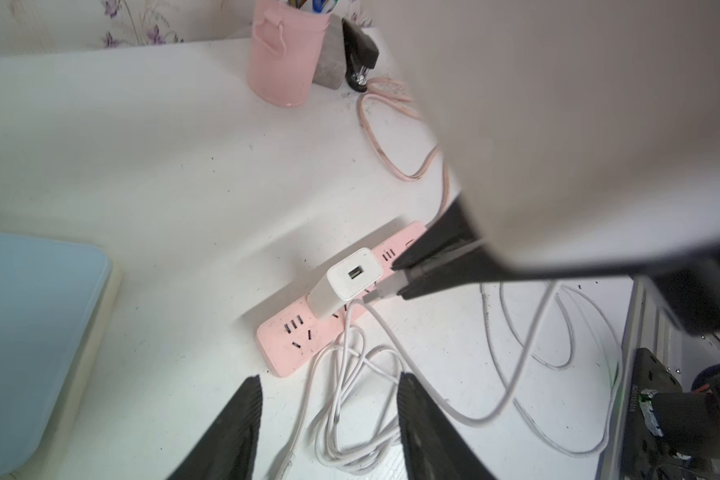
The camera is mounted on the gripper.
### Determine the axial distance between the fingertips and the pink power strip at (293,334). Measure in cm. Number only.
10.4

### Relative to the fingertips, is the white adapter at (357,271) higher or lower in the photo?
higher

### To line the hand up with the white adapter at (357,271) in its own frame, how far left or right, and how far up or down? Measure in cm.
1.9 right; 2.9 down

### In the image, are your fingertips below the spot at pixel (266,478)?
no

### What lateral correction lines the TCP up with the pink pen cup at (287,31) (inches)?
2.0 left

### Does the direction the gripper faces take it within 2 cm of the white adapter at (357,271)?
no

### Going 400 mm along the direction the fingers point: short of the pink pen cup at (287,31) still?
no

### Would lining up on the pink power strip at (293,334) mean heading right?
no

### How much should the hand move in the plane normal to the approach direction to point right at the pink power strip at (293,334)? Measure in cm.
3.3 left; 8.3 down

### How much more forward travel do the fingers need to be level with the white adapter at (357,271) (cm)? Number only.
11.2

